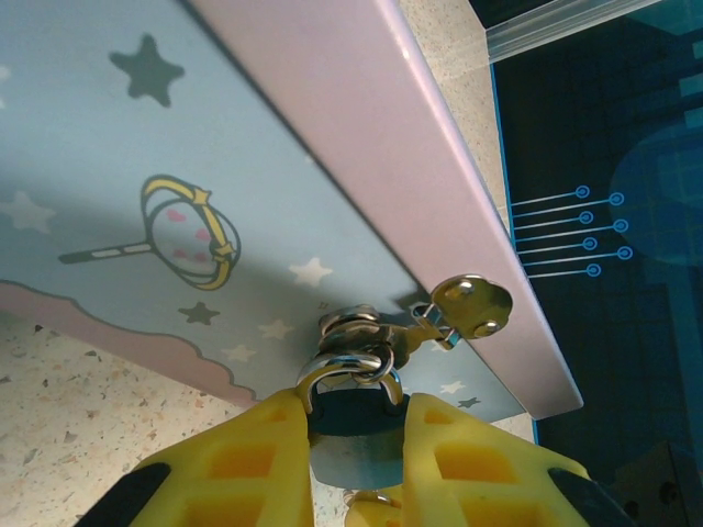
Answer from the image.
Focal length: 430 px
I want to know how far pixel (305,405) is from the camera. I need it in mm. 84 mm.
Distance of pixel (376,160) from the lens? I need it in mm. 60 mm.
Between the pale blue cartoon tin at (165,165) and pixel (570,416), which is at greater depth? Pixel (570,416).
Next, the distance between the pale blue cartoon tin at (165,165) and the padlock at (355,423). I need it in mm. 55 mm.
